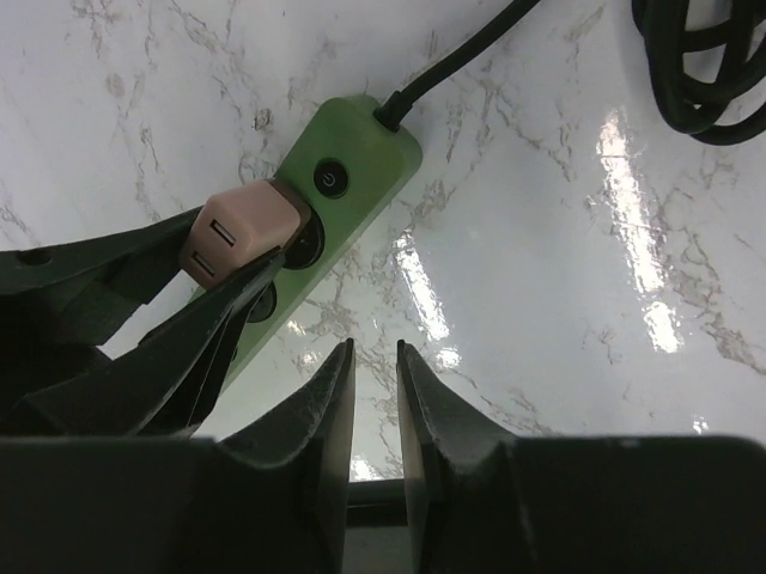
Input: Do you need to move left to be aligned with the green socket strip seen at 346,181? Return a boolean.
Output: true
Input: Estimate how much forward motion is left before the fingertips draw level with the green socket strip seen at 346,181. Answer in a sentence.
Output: Only counting the approach direction, the green socket strip seen at 346,181 is forward of the fingertip plane by 3.4 in.
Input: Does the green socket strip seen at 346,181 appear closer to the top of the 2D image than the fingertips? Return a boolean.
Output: True.
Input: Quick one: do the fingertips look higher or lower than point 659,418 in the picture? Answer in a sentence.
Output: In the picture, the fingertips appear higher than point 659,418.
